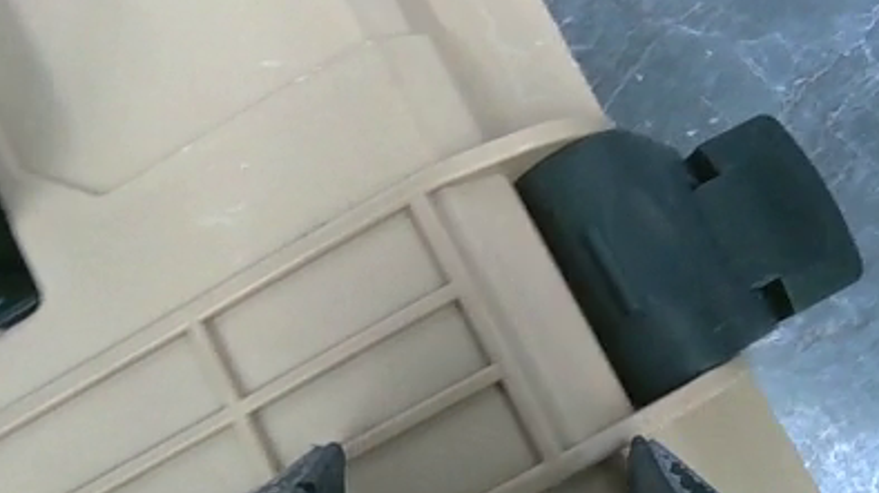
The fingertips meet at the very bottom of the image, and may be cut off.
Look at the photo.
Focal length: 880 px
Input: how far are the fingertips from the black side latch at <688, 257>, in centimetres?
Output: Something like 5.9 centimeters.
